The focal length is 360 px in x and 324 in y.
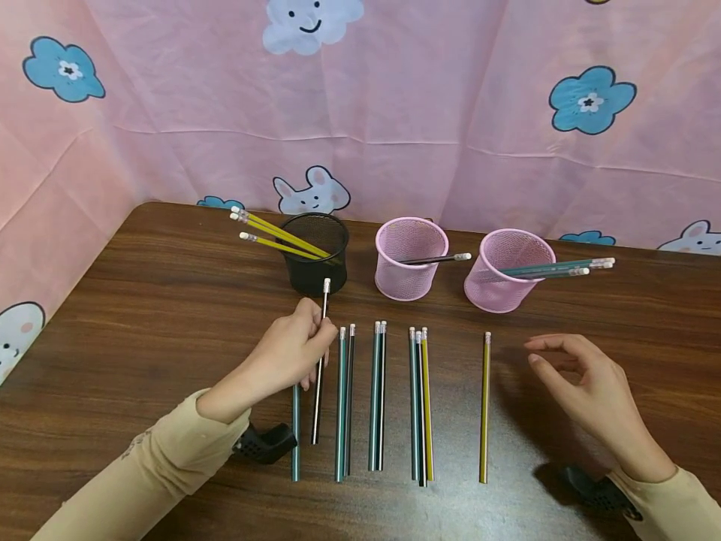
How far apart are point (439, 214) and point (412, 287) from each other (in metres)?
0.16

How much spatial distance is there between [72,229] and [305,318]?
14.77 inches

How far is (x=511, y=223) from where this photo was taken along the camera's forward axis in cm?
55.6

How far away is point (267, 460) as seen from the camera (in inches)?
12.38

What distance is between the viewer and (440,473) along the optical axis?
0.37 metres

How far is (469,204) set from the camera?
534 mm

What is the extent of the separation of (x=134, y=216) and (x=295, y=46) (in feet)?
1.36

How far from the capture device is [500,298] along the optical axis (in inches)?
19.56

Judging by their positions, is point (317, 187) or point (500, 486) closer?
point (500, 486)

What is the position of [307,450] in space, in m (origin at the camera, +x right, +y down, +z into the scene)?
(-0.056, 0.213, 0.386)

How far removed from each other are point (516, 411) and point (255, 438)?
0.965ft

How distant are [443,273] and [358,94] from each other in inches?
11.26

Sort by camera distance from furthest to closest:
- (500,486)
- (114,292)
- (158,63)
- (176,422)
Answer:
1. (114,292)
2. (158,63)
3. (500,486)
4. (176,422)

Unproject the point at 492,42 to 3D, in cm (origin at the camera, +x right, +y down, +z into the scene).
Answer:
(13.1, -25.1, 35.4)

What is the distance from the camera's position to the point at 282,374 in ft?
1.04

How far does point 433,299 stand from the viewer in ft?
1.67

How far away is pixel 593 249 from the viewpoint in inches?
22.36

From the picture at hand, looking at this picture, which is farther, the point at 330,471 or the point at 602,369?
the point at 330,471

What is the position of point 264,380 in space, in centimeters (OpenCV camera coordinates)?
(-8.2, 10.5, 31.0)

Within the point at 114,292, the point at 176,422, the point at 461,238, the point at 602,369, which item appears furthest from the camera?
the point at 461,238

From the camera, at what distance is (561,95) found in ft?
1.28

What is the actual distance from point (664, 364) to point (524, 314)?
175 mm

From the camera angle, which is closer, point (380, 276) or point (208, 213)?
point (380, 276)
